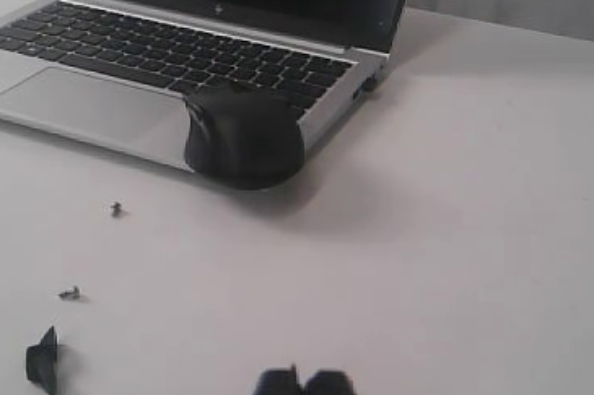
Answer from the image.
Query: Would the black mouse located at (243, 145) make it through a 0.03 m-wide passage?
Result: No.
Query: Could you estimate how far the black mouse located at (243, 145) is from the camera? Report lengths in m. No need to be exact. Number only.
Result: 0.44
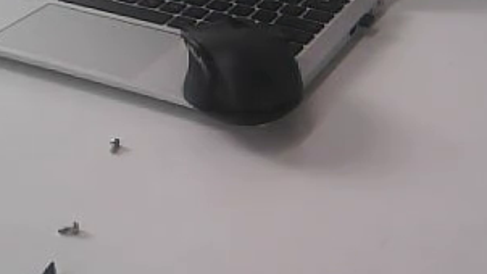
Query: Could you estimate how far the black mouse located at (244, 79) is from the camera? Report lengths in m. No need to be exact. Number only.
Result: 0.44
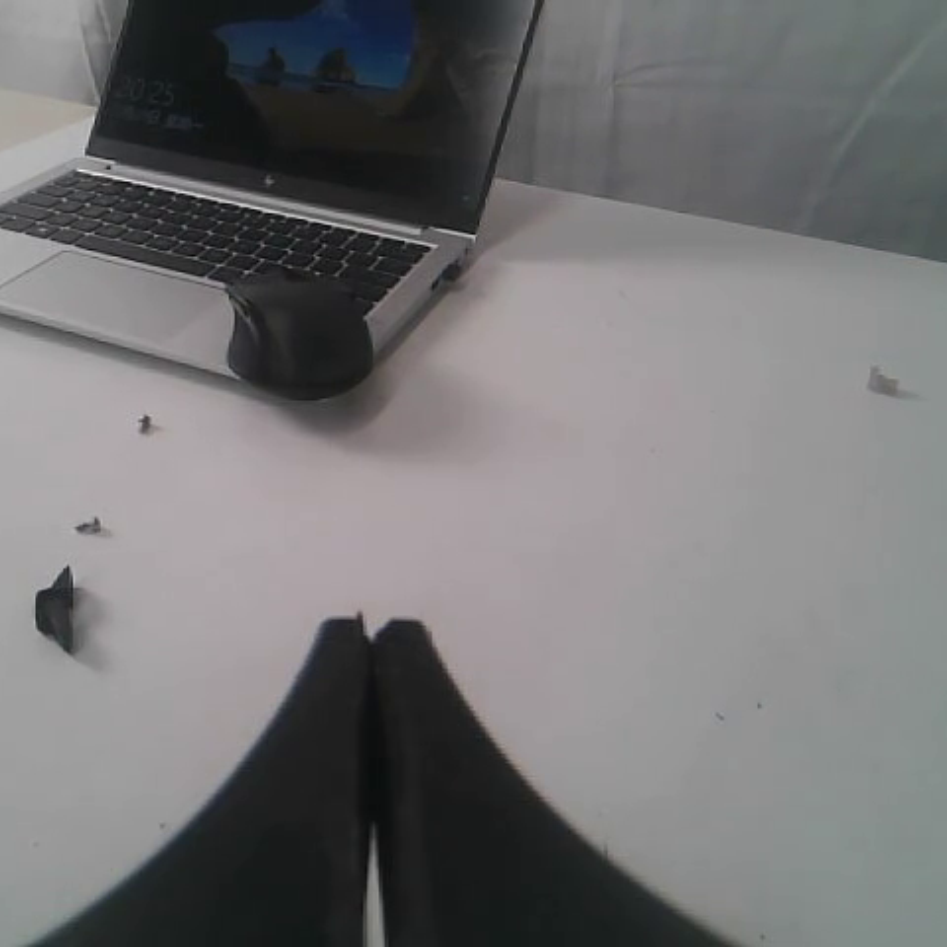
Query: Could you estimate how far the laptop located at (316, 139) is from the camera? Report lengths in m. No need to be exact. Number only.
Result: 0.64
